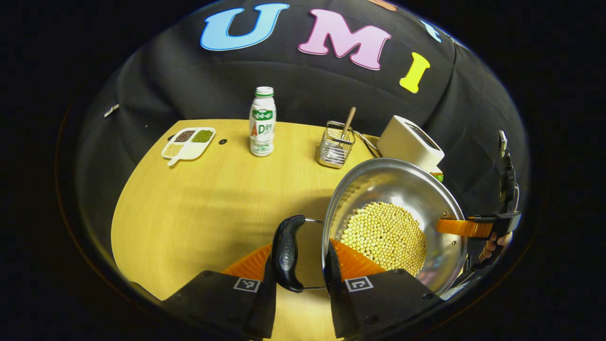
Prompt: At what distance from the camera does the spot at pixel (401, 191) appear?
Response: 9.1 inches.

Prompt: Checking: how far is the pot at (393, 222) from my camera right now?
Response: 8.3 inches.

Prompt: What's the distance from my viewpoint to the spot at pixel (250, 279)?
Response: 2.6 inches.

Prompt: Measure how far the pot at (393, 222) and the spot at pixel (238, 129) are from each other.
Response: 21.3 inches.

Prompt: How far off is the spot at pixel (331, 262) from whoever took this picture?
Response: 3.7 inches.

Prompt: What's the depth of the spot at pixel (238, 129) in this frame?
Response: 19.0 inches.

